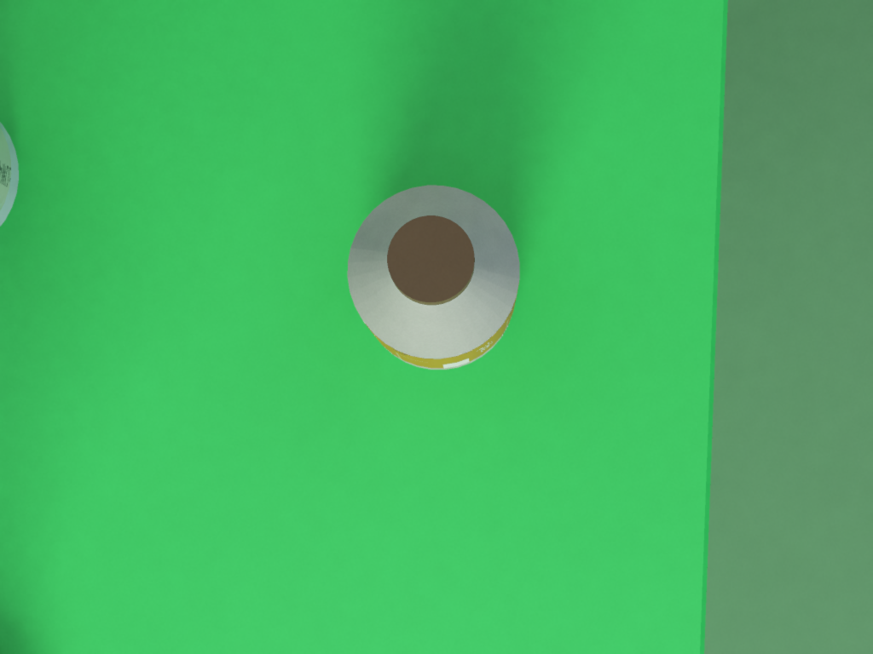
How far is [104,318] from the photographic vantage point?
90.2 cm

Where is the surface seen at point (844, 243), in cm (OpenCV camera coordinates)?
(28.0, -5.7, 150.9)

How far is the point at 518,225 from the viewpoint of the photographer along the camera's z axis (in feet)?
2.956

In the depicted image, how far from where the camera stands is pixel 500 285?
0.786 m

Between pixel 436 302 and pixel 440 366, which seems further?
pixel 440 366

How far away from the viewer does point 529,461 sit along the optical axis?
0.895 m

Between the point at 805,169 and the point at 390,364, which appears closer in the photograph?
the point at 390,364

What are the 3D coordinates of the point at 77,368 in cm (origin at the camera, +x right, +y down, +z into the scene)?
(-14.7, 1.7, 90.1)

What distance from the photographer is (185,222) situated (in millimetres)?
904

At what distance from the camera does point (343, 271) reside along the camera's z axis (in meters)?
0.901

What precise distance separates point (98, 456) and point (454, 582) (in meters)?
0.154

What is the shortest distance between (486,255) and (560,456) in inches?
5.66

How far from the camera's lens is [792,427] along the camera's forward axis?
1.502 m

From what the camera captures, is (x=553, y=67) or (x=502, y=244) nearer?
(x=502, y=244)

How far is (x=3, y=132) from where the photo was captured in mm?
895

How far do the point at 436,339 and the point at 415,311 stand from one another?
0.018 m

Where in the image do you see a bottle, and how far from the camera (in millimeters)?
(435, 276), 752 millimeters

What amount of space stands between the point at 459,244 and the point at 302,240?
0.163m
